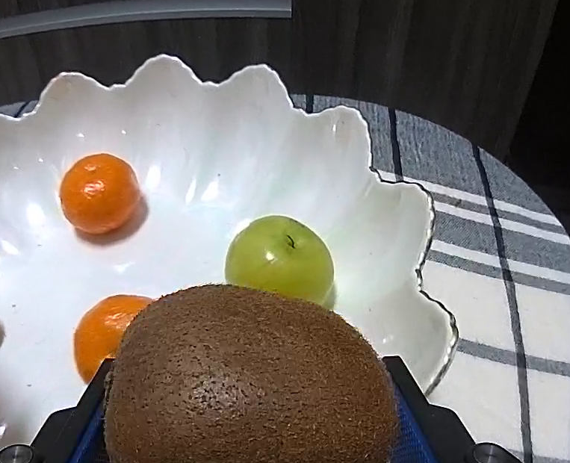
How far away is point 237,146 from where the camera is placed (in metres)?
0.259

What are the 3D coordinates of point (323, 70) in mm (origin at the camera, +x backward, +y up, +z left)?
(-722, 263, -65)

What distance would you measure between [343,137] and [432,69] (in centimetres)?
56.9

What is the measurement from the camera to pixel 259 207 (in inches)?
9.96

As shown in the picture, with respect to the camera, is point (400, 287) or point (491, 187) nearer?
point (400, 287)

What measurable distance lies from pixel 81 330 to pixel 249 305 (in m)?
0.116

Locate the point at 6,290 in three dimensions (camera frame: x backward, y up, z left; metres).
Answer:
(-0.225, -0.033, 0.157)

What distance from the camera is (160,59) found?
0.258m

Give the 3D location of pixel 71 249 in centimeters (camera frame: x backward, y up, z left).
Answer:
(-24.5, -1.0, 12.3)

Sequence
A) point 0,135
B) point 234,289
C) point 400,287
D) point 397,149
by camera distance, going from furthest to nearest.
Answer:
1. point 397,149
2. point 0,135
3. point 400,287
4. point 234,289

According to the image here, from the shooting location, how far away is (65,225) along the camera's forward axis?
255 mm

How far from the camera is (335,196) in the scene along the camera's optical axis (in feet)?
0.745

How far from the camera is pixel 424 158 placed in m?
0.312

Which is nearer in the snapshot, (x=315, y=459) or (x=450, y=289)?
(x=315, y=459)

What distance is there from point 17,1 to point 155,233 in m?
0.639

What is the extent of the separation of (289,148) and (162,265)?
0.305 ft

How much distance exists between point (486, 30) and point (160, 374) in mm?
744

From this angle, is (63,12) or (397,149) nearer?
(397,149)

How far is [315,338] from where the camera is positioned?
0.286 feet

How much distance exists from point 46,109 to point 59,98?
10mm

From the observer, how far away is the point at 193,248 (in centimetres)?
25.0

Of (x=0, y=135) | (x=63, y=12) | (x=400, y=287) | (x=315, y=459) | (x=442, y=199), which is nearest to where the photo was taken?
(x=315, y=459)

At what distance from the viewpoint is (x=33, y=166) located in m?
0.250
